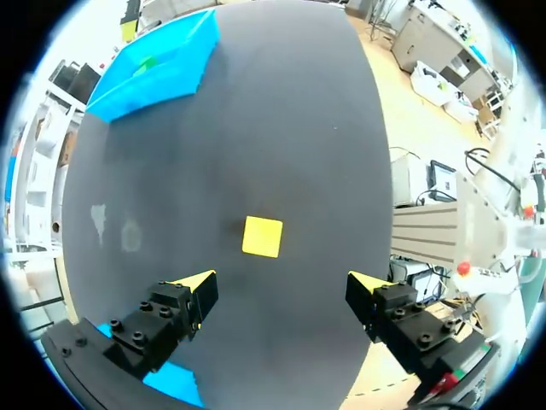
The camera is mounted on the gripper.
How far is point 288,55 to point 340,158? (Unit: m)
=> 0.184 m
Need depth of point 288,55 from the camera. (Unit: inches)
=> 7.8 in
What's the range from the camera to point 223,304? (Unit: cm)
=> 17.1 cm
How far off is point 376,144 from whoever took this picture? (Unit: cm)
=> 18.7 cm
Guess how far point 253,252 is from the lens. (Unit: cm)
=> 14.6 cm
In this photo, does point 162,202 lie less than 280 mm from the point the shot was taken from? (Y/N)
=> Y
